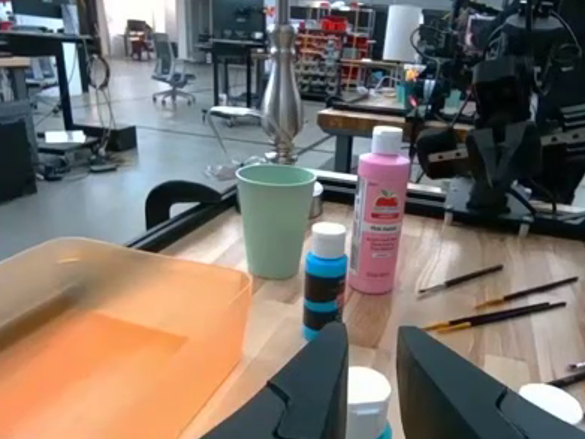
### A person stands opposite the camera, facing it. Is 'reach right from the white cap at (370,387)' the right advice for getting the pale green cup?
yes

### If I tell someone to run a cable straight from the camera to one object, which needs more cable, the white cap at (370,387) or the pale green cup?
the pale green cup

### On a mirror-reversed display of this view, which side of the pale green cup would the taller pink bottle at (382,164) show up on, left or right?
left

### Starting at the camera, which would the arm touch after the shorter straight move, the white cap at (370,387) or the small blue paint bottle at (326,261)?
the white cap

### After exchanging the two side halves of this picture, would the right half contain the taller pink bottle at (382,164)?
no

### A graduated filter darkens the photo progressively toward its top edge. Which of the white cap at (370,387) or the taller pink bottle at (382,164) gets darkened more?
the taller pink bottle

